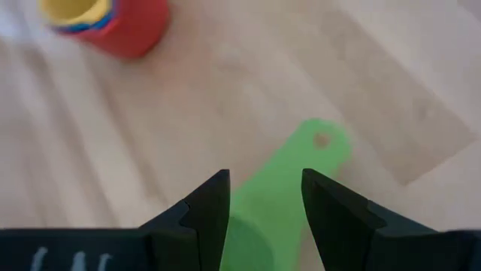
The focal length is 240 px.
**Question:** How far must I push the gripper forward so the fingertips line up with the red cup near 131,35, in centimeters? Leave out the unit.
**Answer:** 10.1

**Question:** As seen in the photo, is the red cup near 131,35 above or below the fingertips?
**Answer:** above

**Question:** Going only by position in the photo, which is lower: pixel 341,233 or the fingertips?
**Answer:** pixel 341,233

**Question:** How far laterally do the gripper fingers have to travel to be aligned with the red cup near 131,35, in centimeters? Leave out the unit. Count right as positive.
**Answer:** -9.4

